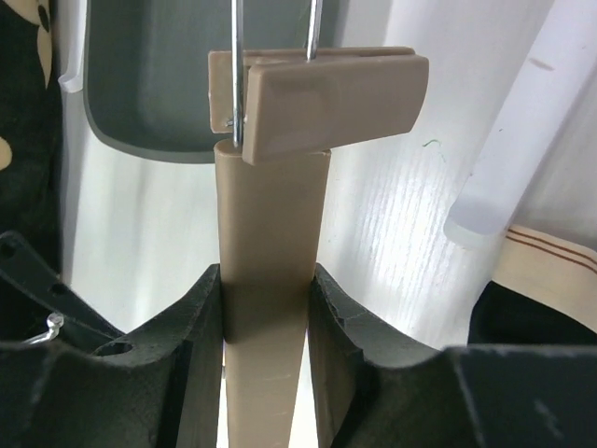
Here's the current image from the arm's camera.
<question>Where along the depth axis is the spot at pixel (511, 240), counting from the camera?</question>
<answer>Approximately 230 millimetres.</answer>
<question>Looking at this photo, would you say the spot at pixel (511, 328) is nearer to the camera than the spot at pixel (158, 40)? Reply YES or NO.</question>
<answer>YES.</answer>
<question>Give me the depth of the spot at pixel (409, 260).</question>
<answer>Approximately 270 millimetres.</answer>
